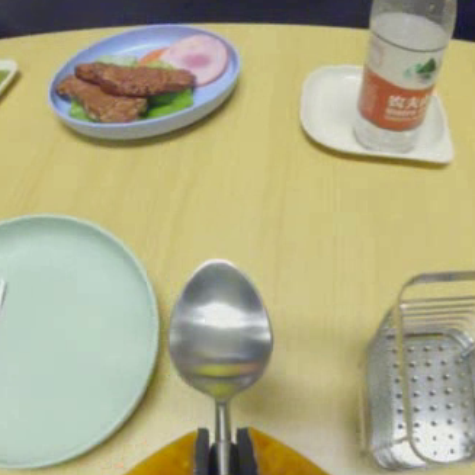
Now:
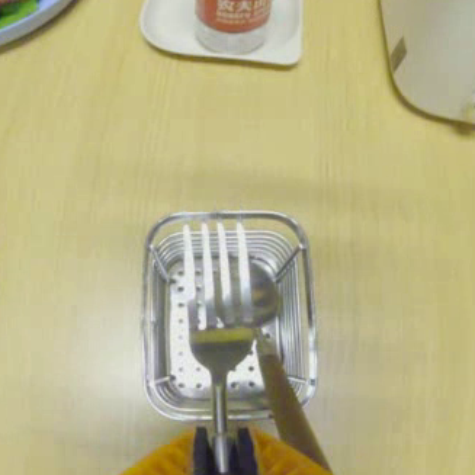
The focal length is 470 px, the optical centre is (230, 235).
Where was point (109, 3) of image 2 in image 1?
[264, 100]
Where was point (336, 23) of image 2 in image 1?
[473, 124]
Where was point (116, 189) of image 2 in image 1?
[300, 276]
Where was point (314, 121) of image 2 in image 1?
[473, 213]
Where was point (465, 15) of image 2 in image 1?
out of view
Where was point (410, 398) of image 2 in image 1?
out of view
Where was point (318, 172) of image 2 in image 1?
out of view
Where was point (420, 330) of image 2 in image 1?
out of view
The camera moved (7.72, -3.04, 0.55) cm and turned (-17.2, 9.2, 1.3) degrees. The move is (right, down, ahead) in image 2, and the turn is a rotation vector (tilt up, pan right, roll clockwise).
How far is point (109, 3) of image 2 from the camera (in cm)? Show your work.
Same point in image 1: (264, 100)
Lens distortion: too large to triangulate
Depth by eye ≈ 39.2 cm
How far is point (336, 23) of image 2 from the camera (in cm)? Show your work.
Same point in image 1: (473, 124)
Lens distortion: too large to triangulate
Depth by eye ≈ 38.6 cm
